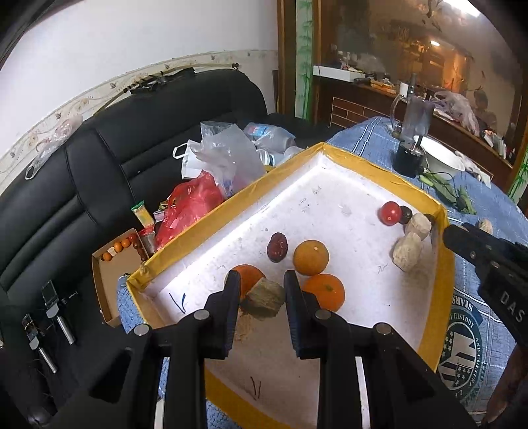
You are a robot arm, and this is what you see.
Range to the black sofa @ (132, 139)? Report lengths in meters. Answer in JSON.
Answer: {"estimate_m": 0.616}
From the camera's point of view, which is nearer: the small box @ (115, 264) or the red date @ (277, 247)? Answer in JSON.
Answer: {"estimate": "red date"}
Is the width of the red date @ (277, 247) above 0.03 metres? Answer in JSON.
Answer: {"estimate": false}
